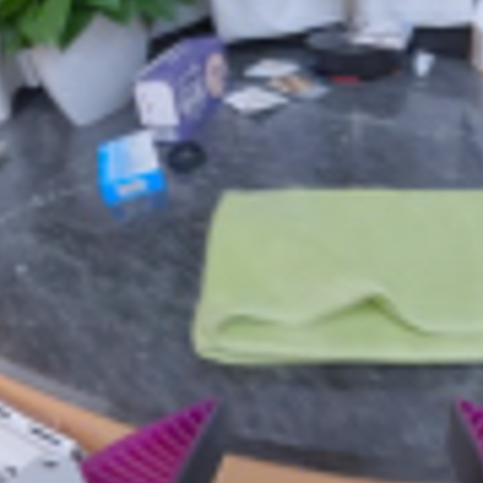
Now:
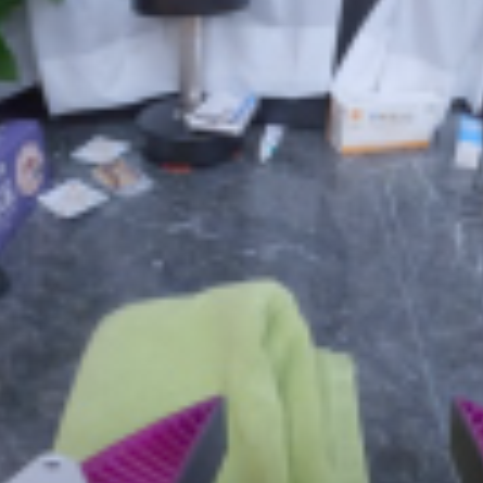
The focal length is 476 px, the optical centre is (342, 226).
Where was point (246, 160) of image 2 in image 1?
[405, 75]
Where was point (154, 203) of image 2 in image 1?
[330, 104]
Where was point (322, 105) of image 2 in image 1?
[465, 35]
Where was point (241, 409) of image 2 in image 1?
[446, 200]
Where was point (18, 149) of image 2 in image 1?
[208, 55]
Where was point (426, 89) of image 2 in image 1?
out of view
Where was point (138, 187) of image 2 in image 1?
[315, 91]
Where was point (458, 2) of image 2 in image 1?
out of view
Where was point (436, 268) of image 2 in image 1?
out of view
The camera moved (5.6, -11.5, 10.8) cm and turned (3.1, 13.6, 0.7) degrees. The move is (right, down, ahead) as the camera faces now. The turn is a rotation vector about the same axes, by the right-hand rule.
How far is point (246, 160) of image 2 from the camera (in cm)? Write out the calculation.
Match in image 1: (405, 75)
Lens distortion: too large to triangulate
Estimated depth ≈ 67.4 cm
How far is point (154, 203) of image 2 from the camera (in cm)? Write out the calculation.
Match in image 1: (330, 104)
Lens distortion: too large to triangulate
Estimated depth ≈ 56.2 cm
